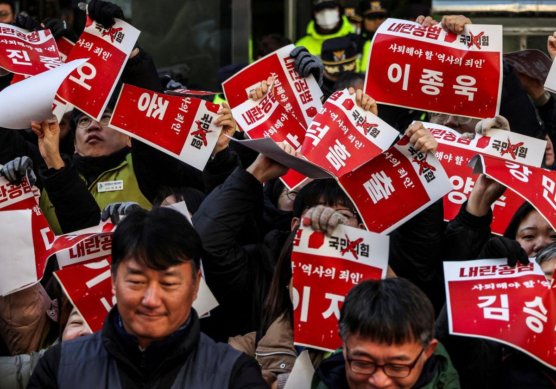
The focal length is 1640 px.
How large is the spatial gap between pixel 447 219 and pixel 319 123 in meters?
0.78

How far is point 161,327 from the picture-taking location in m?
5.11

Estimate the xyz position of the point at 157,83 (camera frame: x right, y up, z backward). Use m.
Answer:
(-0.68, 0.63, -9.30)

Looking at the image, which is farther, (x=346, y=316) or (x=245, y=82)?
(x=245, y=82)

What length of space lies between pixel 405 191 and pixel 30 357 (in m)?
1.86

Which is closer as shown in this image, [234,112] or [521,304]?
[521,304]

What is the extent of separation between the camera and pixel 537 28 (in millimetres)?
16437

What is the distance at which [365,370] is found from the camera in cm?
501

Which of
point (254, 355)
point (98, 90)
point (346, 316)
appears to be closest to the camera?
point (346, 316)

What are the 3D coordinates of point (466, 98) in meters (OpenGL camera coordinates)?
(0.97, 0.49, -8.43)

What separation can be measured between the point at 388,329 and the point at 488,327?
997 millimetres

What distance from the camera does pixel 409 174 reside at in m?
7.43

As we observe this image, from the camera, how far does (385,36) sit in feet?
28.7

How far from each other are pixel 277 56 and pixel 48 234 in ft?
7.41

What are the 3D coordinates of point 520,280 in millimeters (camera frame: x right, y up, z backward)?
(901, -319, -6105)

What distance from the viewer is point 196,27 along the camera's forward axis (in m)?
17.2

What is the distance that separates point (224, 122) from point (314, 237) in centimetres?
222

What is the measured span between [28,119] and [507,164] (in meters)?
2.23

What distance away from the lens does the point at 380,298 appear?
5.15 m

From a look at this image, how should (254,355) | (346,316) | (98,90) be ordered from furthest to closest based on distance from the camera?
(98,90) → (254,355) → (346,316)

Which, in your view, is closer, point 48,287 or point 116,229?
point 116,229

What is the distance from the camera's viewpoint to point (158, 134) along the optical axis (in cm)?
846

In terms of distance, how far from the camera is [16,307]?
7.01 meters
